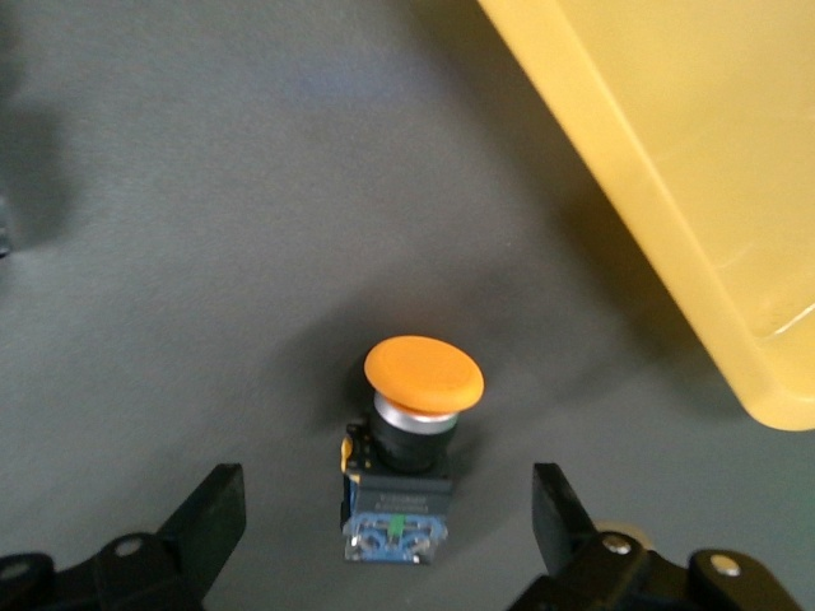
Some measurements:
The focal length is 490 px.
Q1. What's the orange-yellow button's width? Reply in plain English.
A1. 40 millimeters, roughly.

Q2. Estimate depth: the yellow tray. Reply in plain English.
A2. 157 millimeters from the camera.

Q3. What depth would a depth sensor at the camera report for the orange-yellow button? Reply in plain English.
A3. Maybe 160 millimeters.

